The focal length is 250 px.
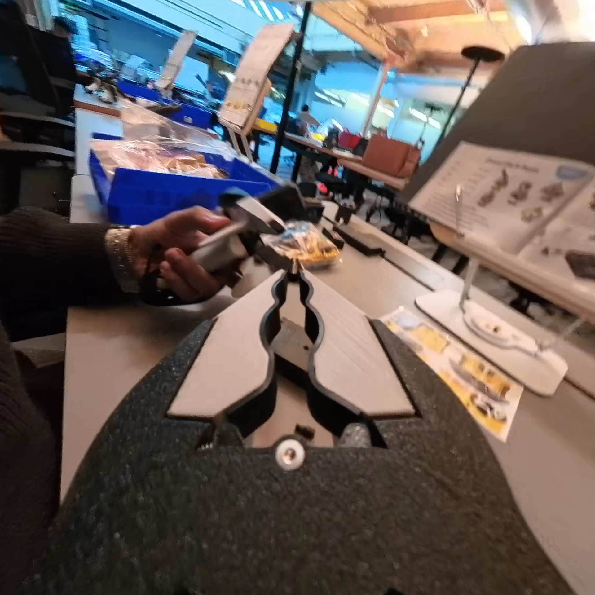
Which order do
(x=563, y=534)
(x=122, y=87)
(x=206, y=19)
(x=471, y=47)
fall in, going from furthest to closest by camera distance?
1. (x=206, y=19)
2. (x=471, y=47)
3. (x=122, y=87)
4. (x=563, y=534)

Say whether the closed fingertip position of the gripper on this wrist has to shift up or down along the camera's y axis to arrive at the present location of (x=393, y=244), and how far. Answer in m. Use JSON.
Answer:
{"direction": "up", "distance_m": 0.139}

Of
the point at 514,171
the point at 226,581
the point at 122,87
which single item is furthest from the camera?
the point at 122,87

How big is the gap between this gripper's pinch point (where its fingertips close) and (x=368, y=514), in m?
0.12

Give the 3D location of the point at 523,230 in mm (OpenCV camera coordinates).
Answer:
(303, -90, 334)

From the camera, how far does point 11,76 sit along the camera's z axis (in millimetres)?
1402

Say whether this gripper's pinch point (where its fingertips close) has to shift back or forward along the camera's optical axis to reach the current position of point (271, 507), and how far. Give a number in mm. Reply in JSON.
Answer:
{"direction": "back", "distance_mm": 108}

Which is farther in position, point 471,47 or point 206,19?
point 206,19

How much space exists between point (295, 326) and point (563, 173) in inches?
15.54

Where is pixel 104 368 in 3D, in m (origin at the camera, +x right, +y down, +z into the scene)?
(-0.167, 0.062, 0.216)

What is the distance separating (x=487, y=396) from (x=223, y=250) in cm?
36.0

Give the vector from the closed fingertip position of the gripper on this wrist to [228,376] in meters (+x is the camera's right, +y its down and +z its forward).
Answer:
(-0.020, 0.038, -0.079)

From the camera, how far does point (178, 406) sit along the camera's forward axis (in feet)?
0.21

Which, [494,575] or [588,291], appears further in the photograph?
[588,291]

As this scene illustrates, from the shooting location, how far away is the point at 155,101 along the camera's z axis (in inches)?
80.61

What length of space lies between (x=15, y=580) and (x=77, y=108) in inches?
72.60

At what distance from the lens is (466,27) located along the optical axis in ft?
14.46

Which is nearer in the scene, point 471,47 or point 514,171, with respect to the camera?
point 514,171

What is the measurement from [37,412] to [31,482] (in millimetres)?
47

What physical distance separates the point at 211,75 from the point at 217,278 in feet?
21.14

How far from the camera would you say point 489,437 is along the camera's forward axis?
10.34 inches

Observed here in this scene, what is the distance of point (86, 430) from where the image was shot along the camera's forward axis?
17.7 cm

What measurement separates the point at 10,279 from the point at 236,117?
1214 millimetres

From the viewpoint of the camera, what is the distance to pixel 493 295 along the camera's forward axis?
265.9cm

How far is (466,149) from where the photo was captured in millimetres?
409

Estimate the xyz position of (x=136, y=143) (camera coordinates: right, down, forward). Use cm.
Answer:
(-30.4, -29.1, 47.1)

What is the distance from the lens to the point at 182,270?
0.770 feet
